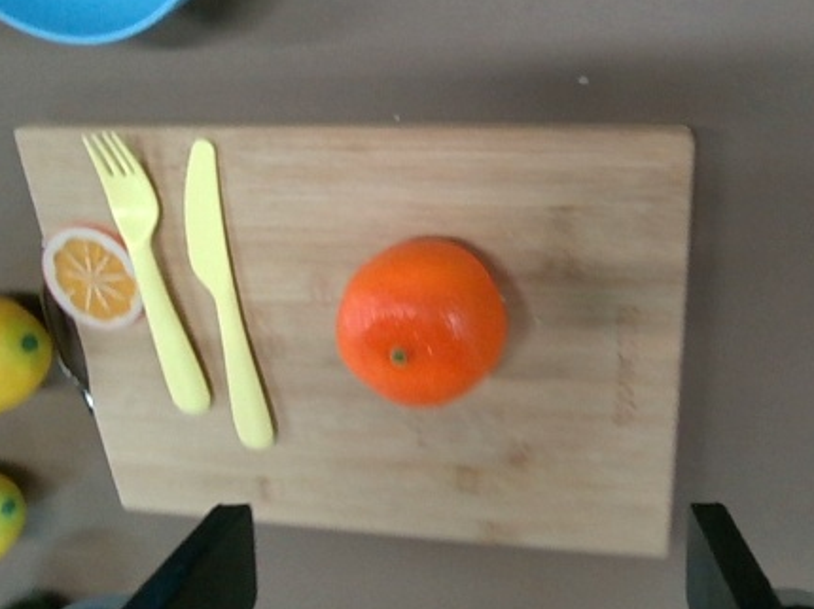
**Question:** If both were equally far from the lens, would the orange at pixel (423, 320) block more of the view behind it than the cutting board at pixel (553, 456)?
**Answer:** No.

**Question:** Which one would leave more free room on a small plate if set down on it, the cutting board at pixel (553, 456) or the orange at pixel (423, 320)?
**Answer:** The orange.

